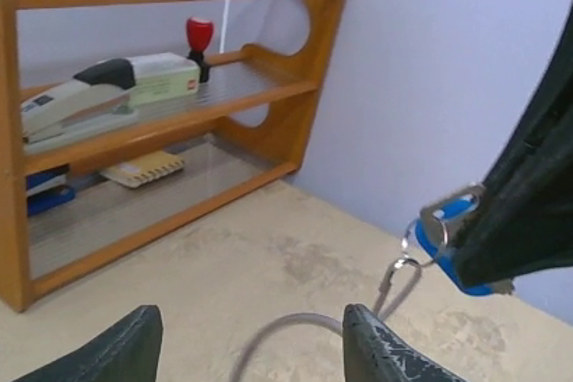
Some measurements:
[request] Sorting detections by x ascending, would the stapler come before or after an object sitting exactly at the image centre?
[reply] before
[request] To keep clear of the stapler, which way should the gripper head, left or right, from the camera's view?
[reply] right
